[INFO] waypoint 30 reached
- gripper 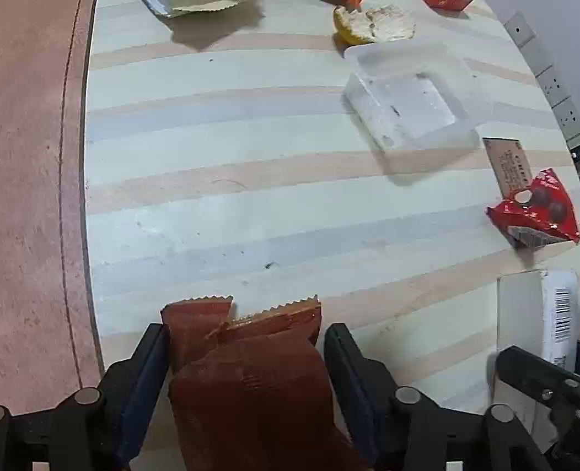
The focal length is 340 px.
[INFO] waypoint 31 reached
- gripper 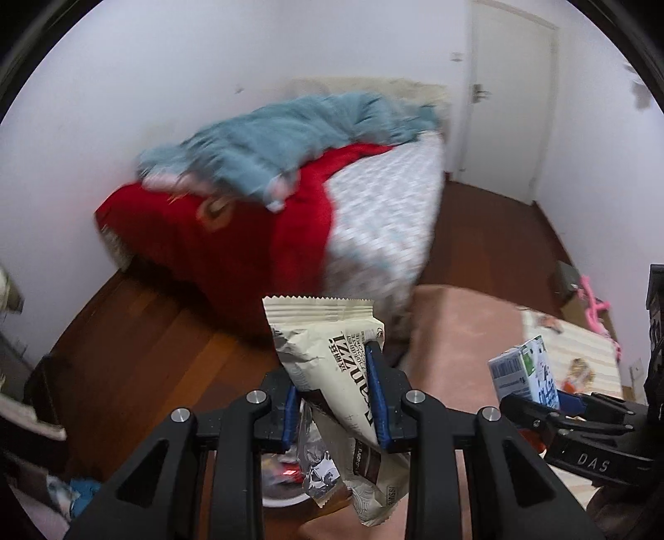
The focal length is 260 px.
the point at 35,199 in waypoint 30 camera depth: 0.116 m.
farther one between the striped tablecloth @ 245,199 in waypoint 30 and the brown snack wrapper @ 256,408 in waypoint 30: The striped tablecloth.
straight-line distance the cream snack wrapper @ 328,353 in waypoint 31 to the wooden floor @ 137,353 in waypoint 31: 1.159 m.
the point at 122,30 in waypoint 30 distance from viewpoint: 0.144 m.
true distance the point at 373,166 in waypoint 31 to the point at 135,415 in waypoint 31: 1.371 m.
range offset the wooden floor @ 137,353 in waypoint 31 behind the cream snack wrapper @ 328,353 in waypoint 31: 0.735 m.
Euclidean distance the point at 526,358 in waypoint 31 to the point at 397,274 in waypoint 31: 0.398 m.
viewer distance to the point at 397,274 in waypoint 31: 0.539 m.
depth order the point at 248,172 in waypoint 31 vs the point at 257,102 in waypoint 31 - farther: The point at 257,102 in waypoint 31.
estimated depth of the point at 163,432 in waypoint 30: 0.107 m.
